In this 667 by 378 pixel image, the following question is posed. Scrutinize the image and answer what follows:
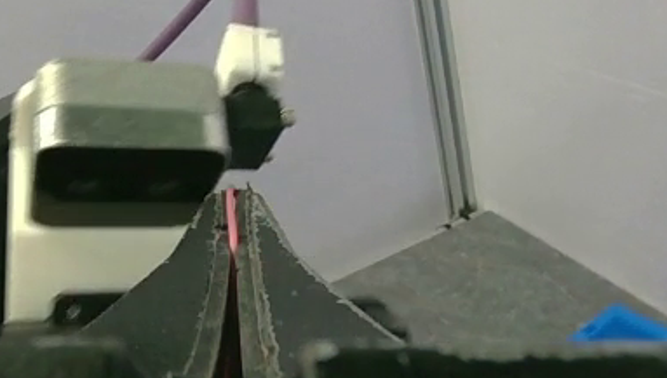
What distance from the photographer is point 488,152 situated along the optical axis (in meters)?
0.977

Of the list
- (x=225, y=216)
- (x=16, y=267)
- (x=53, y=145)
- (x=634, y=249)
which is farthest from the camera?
(x=634, y=249)

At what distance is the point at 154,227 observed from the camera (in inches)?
7.40

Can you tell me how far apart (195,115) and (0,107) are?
0.104 meters

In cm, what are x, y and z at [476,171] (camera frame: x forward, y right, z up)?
(102.5, 18.5, 2.5)

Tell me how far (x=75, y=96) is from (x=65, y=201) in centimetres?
2.8

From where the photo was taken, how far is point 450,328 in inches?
32.67

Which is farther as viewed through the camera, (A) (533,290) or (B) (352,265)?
(B) (352,265)

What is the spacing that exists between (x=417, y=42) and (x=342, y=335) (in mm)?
899

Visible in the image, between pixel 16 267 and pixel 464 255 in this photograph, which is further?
pixel 464 255

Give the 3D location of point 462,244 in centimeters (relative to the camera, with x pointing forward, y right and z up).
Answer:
(96.0, 15.4, -6.6)

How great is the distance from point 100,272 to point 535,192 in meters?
0.789

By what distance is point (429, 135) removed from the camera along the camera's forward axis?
39.95 inches

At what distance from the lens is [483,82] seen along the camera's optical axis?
3.037ft

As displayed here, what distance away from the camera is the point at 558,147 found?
850 mm

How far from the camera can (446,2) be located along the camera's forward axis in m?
0.923

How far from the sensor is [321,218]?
987 millimetres

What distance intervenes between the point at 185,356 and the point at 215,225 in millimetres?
49

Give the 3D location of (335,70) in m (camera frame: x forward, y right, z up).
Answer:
(0.914, 0.000, 0.145)

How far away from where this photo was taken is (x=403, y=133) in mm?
995

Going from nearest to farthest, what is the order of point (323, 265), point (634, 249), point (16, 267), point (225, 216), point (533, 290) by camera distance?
point (225, 216) → point (16, 267) → point (634, 249) → point (533, 290) → point (323, 265)

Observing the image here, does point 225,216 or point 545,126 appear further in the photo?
point 545,126

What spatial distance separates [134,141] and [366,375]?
0.132 meters
